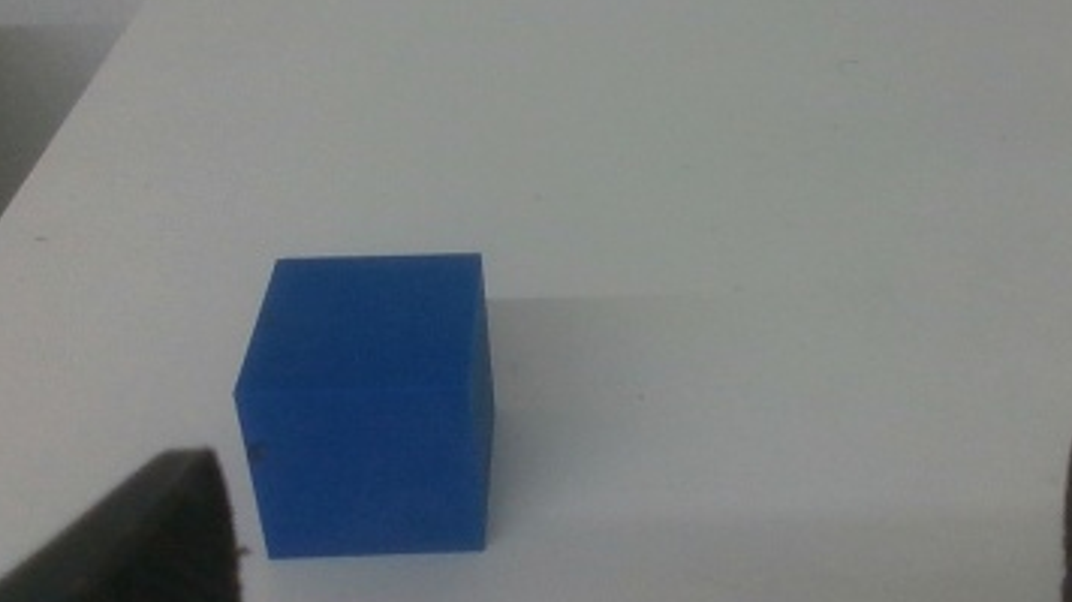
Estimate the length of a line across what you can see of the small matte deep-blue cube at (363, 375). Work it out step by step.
True size ≈ 7.0 cm
Endpoints: (361, 256), (368, 551)
Size in the image = √((368 − 361)² + (551 − 256)²) = 295 px
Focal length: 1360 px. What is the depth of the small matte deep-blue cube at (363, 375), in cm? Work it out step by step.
Distance = focal length × true size ÷ size in the image = 1360 × 7.0 ÷ 295 = 32.3 cm
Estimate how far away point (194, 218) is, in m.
0.450
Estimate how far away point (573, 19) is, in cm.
57.5
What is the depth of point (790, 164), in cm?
46.9
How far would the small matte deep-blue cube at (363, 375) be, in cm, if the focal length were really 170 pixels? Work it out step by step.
Distance = focal length × true size ÷ size in the image = 170 × 7.0 ÷ 295 = 4.0 cm
